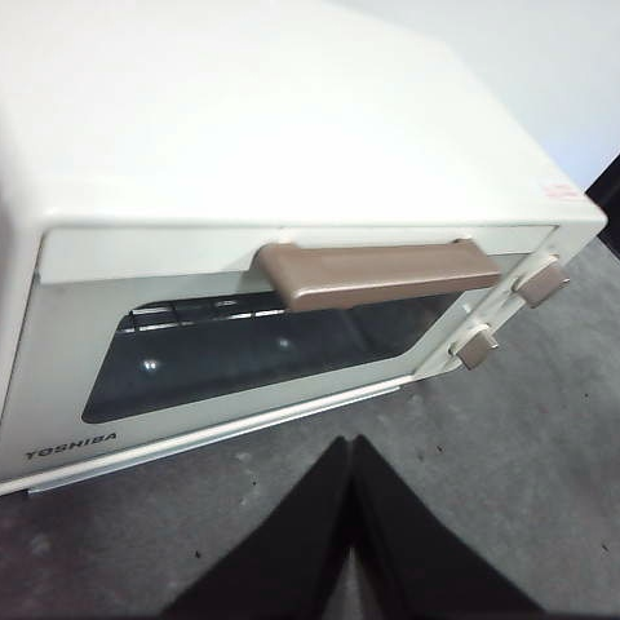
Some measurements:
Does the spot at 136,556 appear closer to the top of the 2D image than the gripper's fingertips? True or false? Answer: false
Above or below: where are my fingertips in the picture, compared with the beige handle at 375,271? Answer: below
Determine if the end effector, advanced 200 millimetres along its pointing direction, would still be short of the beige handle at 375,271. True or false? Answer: false
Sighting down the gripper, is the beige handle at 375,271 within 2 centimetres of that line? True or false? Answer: true
